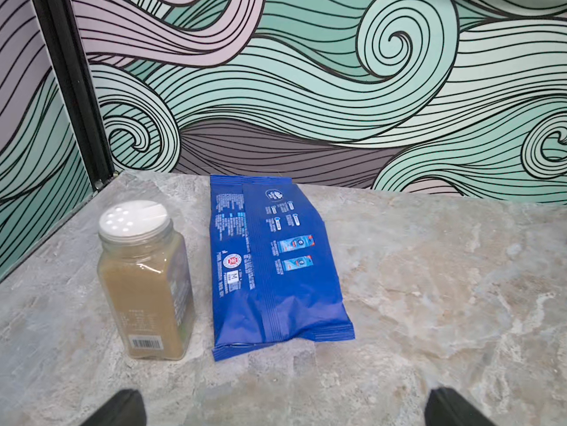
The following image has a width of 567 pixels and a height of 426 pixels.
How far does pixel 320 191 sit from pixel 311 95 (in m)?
0.133

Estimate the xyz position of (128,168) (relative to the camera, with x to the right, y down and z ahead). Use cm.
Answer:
(-26.2, -6.8, 50.8)

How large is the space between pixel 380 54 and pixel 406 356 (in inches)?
14.53

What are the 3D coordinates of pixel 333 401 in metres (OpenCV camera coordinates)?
(0.034, 0.123, 0.197)

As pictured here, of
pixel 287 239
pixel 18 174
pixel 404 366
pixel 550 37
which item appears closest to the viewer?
pixel 404 366

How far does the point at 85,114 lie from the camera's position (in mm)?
436

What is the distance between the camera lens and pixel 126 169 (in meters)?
0.509

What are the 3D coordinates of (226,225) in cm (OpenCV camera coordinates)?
(-5.9, 1.3, 30.5)

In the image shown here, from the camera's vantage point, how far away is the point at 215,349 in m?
0.216

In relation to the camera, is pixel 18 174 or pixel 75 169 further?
pixel 75 169

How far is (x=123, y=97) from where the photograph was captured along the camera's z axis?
1.503ft

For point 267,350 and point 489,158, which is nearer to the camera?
point 267,350

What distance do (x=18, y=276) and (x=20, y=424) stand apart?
0.147 metres

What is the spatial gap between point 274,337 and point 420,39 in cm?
41.1

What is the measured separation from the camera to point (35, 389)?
19.6 centimetres

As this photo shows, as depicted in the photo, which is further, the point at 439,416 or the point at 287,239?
the point at 287,239

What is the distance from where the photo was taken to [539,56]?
42.2cm

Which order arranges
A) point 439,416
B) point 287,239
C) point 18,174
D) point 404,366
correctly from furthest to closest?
1. point 18,174
2. point 287,239
3. point 404,366
4. point 439,416

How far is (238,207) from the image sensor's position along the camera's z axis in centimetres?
32.8

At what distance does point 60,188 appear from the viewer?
418 millimetres

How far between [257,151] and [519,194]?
0.450 metres

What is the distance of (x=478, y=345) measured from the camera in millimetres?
242

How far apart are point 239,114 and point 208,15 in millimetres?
121
